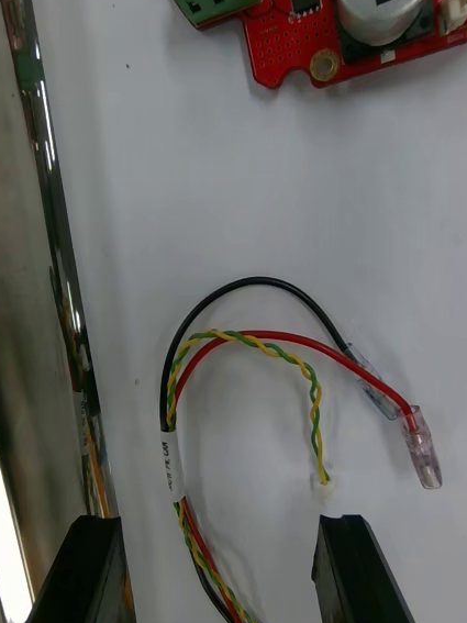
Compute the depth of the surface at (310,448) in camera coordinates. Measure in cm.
~12.1 centimeters.

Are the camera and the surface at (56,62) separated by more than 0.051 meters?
Yes.

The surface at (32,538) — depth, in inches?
~4.2 inches.

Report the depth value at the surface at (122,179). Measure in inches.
~4.2 inches.

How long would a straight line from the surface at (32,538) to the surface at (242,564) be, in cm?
~6.5 centimeters.

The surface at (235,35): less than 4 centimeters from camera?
No.

